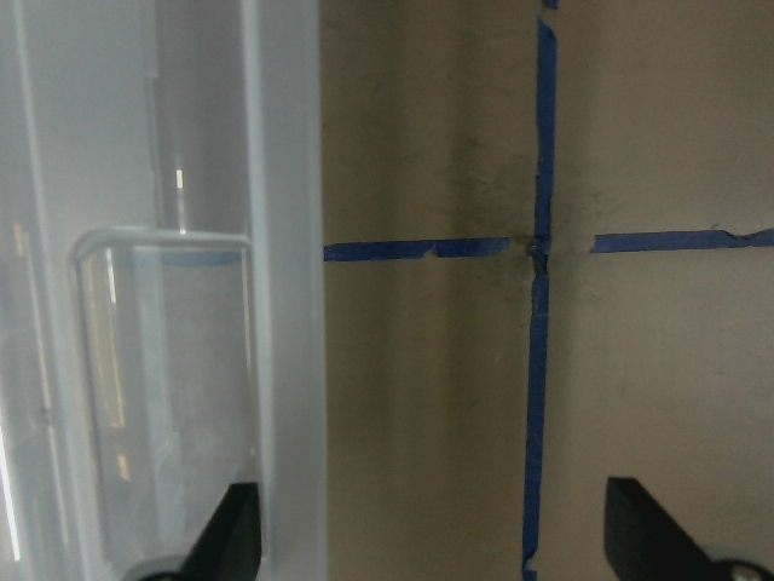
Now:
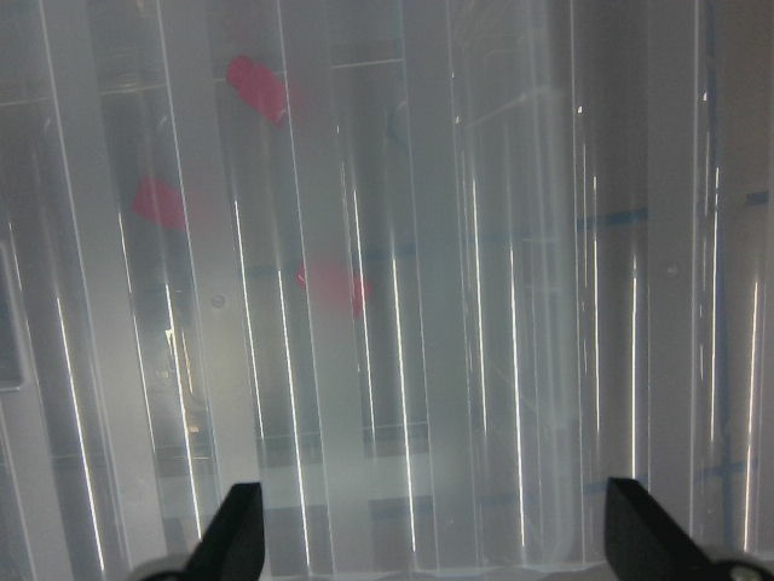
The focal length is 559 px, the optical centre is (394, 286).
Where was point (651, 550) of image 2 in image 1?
on the gripper
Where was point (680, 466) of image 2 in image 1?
out of view
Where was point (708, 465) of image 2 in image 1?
out of view
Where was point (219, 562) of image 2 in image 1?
on the gripper
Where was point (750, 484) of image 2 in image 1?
out of view
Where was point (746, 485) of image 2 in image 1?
out of view
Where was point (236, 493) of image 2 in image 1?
on the gripper
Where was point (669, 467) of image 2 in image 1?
out of view
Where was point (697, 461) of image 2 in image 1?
out of view
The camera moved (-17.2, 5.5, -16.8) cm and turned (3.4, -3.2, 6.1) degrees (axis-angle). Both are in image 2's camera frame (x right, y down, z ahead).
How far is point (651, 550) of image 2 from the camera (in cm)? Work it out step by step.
In image 1: it moves with the camera, so can't triangulate
Estimated depth ≈ 11.9 cm
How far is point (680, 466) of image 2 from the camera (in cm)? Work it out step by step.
In image 1: out of view, so can't triangulate
Estimated depth ≈ 50.4 cm
